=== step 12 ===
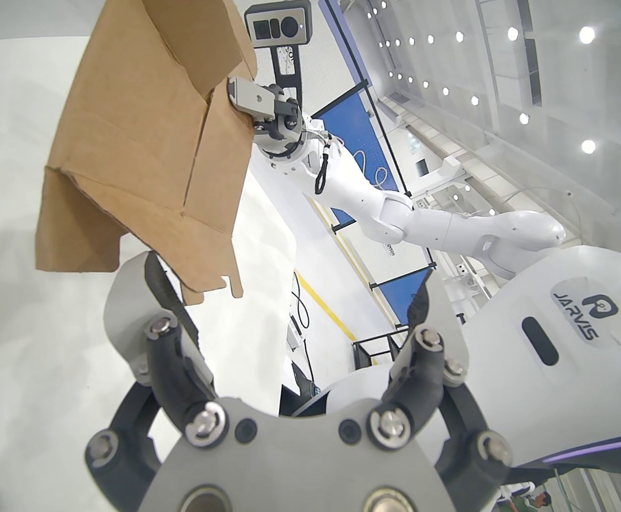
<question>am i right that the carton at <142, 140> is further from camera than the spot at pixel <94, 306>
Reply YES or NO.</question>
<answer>NO</answer>
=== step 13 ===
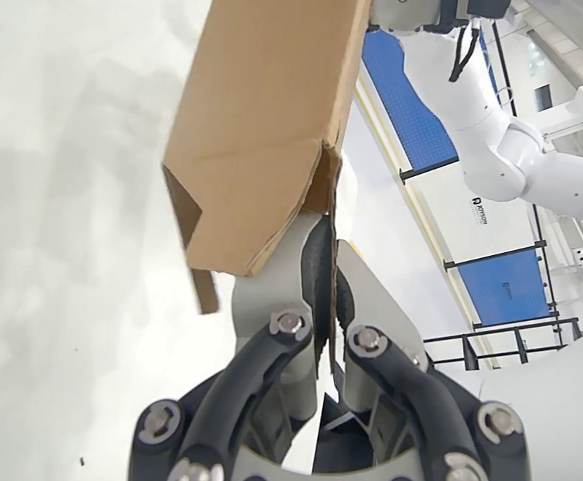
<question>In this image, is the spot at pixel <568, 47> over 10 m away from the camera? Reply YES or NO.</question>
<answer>NO</answer>
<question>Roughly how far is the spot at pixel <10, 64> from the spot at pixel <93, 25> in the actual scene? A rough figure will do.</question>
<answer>around 0.09 m</answer>
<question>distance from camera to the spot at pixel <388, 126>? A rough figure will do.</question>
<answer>around 3.26 m</answer>
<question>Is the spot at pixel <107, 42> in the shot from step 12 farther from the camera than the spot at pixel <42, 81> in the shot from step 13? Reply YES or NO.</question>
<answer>NO</answer>
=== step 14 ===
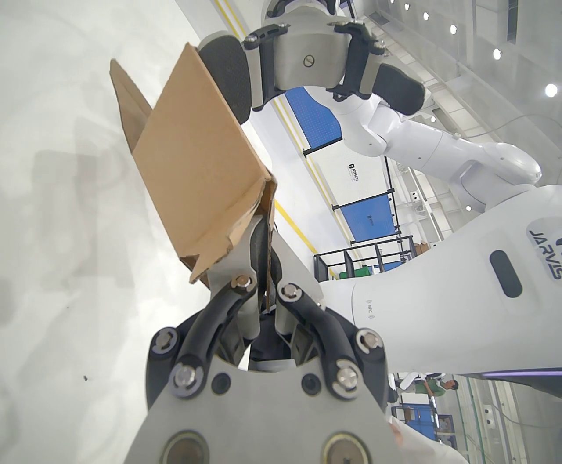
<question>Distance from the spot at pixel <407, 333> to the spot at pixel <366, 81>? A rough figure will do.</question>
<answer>around 0.41 m</answer>
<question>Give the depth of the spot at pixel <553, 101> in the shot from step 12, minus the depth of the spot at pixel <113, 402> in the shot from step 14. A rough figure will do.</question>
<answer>2.99 m</answer>
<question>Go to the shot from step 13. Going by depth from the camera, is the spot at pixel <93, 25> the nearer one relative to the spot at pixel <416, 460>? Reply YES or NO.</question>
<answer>NO</answer>
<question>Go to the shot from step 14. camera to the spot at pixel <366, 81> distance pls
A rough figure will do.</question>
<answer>around 0.15 m</answer>
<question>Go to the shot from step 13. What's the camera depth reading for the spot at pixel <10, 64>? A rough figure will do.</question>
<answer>around 0.23 m</answer>
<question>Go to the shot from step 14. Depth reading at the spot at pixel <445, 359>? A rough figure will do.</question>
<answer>around 0.33 m</answer>
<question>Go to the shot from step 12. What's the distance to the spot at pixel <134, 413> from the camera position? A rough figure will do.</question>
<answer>around 0.07 m</answer>
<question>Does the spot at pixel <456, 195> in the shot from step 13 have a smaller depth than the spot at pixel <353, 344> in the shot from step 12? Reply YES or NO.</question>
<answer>NO</answer>
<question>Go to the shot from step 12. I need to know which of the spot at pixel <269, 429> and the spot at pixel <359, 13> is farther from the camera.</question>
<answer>the spot at pixel <359, 13></answer>
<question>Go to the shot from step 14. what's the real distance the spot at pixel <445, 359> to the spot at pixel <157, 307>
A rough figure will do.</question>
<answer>around 0.45 m</answer>
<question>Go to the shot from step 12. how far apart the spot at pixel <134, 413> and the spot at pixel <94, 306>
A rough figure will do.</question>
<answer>around 0.22 m</answer>
